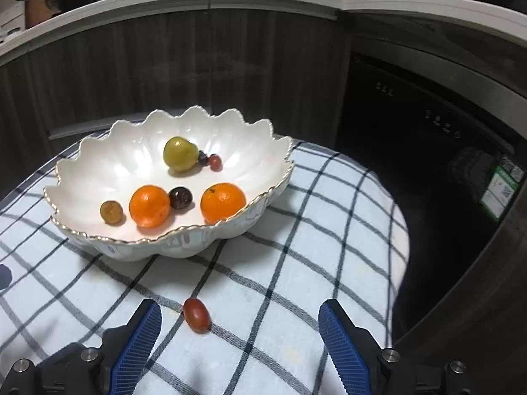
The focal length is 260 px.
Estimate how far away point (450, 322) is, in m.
0.315
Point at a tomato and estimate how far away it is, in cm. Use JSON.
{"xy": [197, 314], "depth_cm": 18.4}
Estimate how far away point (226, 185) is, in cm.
25.1
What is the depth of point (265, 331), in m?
0.187
